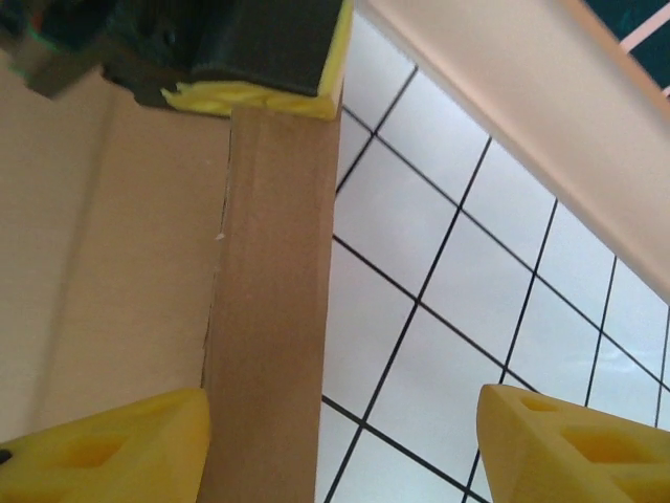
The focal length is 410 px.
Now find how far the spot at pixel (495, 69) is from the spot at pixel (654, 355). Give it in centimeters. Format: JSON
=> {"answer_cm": 34.4}
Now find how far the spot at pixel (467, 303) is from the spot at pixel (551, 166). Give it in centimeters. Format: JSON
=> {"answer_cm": 20.2}
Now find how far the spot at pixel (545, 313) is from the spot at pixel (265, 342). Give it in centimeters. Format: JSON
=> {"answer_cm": 34.1}
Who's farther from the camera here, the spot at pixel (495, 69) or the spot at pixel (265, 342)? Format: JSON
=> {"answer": "spot at pixel (495, 69)"}
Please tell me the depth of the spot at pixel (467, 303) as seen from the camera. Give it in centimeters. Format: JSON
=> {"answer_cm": 34.2}
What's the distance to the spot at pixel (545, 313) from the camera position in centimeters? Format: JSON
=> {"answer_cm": 38.0}
